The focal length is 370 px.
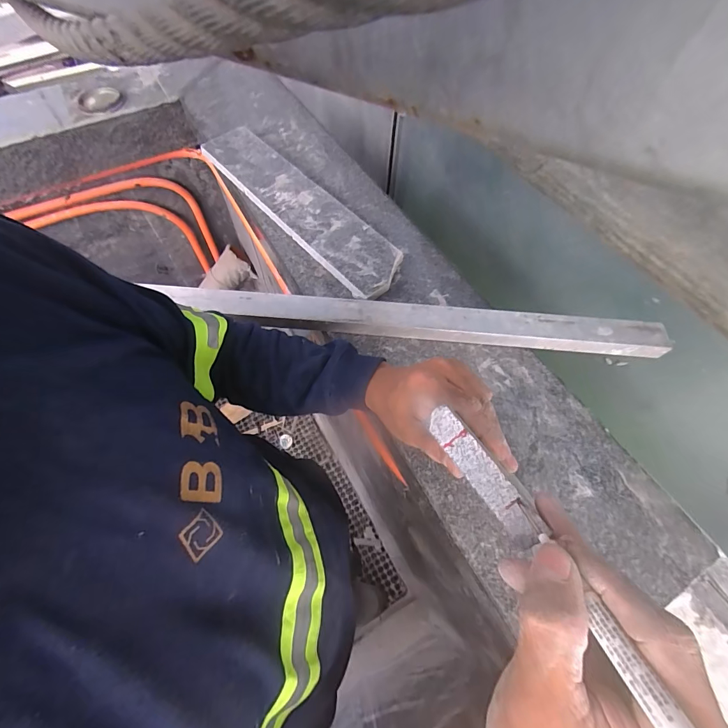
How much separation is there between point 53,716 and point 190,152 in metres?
1.00

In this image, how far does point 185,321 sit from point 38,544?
0.767 ft

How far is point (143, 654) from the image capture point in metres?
0.17

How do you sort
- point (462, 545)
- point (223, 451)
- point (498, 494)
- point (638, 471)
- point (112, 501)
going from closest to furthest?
point (112, 501) → point (498, 494) → point (223, 451) → point (462, 545) → point (638, 471)

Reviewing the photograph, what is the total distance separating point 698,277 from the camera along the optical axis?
193mm

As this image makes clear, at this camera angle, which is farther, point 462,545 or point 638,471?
point 638,471

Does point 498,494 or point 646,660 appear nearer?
point 646,660

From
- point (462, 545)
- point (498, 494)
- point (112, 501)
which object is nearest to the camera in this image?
point (112, 501)

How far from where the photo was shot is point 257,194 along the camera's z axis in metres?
0.58

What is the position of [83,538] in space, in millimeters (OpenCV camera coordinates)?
(-121, 74, 157)

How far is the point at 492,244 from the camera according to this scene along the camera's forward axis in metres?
0.70

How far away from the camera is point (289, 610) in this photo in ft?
0.91

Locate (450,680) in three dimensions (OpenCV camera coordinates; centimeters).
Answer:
(15.4, 56.8, 71.2)

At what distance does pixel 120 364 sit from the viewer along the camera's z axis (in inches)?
8.37

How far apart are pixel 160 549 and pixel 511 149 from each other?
12.55 inches

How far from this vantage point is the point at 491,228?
0.69m

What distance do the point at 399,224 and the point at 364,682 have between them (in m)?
1.05

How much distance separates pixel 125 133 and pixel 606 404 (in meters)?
1.08

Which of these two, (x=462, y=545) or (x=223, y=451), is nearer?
(x=223, y=451)

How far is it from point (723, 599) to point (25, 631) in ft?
1.78

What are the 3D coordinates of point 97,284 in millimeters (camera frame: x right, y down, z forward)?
(-179, -55, 234)

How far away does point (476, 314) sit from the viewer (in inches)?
18.53

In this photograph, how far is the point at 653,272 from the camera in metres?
0.21
